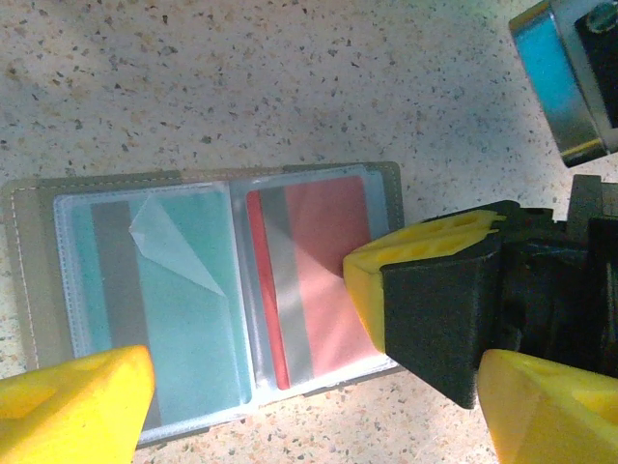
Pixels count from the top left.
Depth check: is pixel (461, 357) in front of the open card holder at (235, 290) from the camera's point of view? Return a boolean.
Answer: true
need distance the teal credit card at (184, 319) to the open card holder at (235, 290)
Answer in cm.
Answer: 2.2
What's the camera depth reading for the teal credit card at (184, 319) (cm)?
Answer: 14.4
Guess how far pixel (506, 354) is from the lens. Answer in cm.
Answer: 8.4
